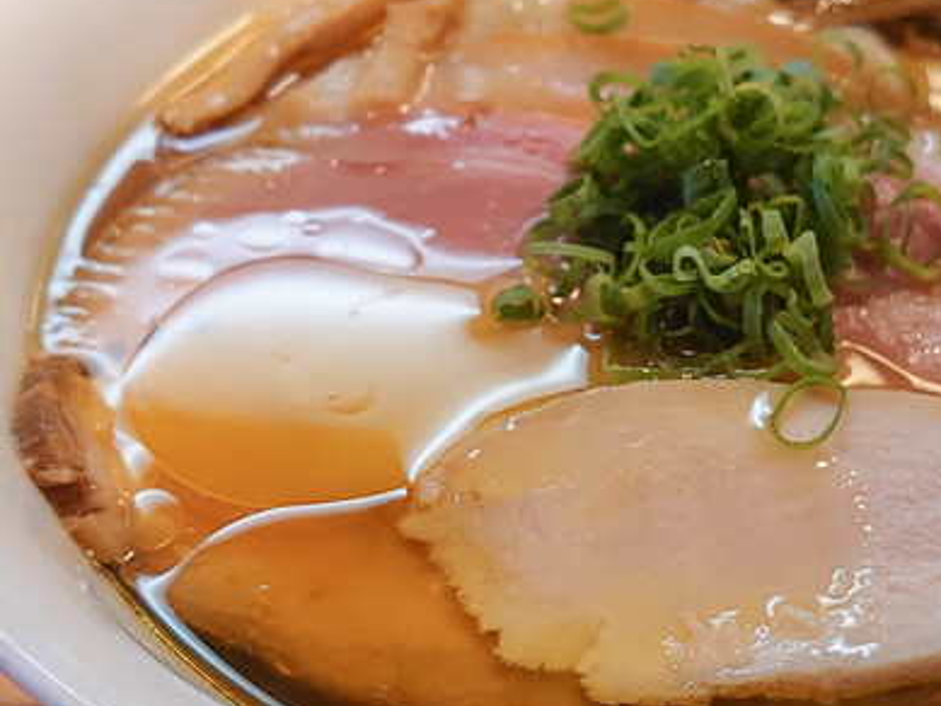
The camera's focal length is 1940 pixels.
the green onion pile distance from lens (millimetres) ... 270
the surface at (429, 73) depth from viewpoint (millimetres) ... 311
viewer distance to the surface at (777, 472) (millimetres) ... 254
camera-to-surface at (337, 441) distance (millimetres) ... 268
